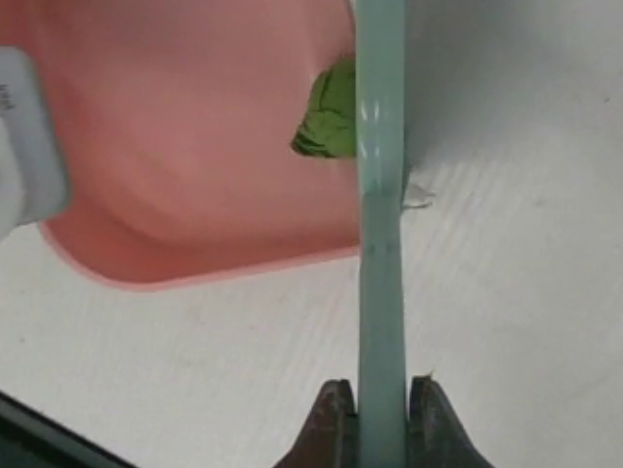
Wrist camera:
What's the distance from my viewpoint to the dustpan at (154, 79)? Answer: It's 33.2 cm away.
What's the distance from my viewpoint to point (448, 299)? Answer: It's 32.5 cm away.
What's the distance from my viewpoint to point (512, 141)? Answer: It's 28.9 cm away.
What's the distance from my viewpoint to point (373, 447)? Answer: It's 10.5 cm away.
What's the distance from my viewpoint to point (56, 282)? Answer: It's 39.8 cm away.
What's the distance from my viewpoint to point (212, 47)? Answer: It's 31.8 cm away.
